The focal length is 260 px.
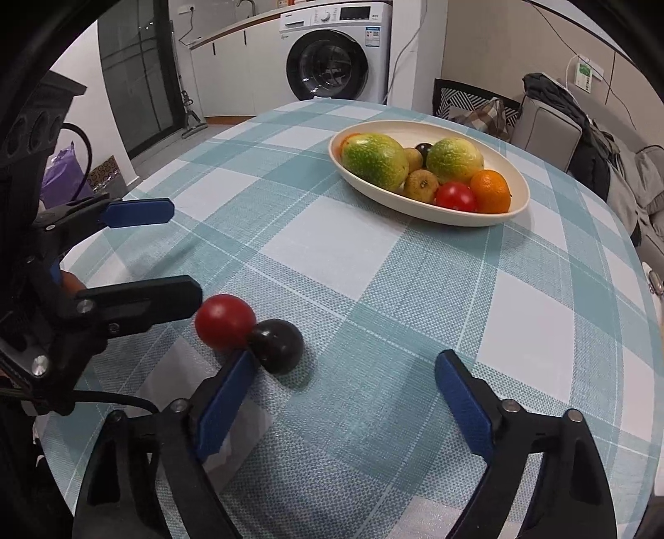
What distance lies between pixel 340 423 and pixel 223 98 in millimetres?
2092

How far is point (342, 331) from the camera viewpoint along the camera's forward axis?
123mm

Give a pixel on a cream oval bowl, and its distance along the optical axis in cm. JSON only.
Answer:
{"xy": [521, 205], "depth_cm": 16.0}

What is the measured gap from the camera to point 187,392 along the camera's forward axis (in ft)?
0.329

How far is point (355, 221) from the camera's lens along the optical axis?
0.562 ft

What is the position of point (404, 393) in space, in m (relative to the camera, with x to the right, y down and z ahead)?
(0.027, 0.048, 0.104)

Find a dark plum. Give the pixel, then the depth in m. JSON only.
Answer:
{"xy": [276, 345], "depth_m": 0.099}

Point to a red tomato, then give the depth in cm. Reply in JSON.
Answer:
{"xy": [224, 320], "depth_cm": 10.0}

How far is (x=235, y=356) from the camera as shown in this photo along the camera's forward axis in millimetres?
96

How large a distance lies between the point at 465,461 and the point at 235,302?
12.7cm

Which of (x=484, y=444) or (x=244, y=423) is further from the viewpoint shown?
(x=244, y=423)

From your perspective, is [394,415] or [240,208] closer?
[394,415]

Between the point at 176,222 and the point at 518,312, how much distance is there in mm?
263

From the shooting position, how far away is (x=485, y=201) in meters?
0.150

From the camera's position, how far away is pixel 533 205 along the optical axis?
0.649 ft

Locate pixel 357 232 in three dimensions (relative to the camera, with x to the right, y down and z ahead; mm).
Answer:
(9, -35, 165)

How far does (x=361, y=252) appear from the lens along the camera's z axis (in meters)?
0.154

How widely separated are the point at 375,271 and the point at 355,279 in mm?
13

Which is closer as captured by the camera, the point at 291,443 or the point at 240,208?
the point at 291,443

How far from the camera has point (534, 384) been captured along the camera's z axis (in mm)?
101
